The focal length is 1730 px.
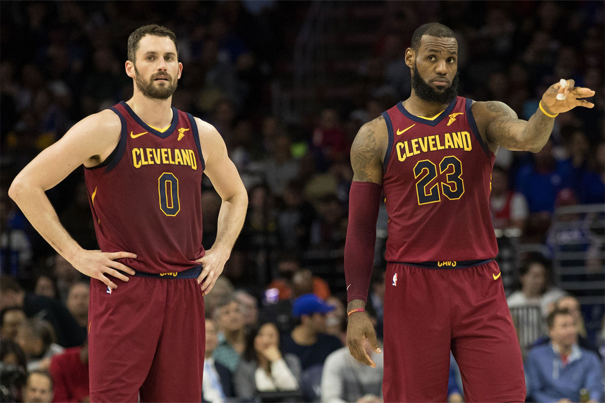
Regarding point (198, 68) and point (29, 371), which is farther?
point (198, 68)

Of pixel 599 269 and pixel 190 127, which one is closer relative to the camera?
pixel 190 127

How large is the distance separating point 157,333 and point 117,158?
3.28 feet

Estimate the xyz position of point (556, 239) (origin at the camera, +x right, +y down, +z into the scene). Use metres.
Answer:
(3.46, 0.51, 23.59)

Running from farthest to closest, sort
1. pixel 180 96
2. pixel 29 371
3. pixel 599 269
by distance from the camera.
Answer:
pixel 180 96 → pixel 599 269 → pixel 29 371

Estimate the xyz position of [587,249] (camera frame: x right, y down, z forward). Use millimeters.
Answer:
(3841, 643, 23391)

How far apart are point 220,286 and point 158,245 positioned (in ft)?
35.3

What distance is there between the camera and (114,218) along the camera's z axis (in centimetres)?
969

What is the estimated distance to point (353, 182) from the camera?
10797 millimetres

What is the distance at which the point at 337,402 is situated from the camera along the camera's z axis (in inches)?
680

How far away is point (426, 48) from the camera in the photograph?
33.7 feet

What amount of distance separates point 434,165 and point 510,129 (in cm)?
55

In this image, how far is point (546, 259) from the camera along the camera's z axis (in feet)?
72.8

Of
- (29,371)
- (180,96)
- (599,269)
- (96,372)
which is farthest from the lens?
(180,96)

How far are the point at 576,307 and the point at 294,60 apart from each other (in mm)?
15006

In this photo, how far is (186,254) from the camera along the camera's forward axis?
32.5ft

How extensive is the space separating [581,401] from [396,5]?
16.2m

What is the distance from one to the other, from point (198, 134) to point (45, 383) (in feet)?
20.6

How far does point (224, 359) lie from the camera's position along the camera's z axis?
18.7 meters

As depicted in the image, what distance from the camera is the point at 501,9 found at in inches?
1195

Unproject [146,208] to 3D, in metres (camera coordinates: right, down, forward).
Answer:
(-0.87, 0.04, 9.67)

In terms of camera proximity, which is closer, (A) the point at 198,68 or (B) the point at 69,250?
(B) the point at 69,250

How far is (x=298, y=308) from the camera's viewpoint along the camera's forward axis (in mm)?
19672
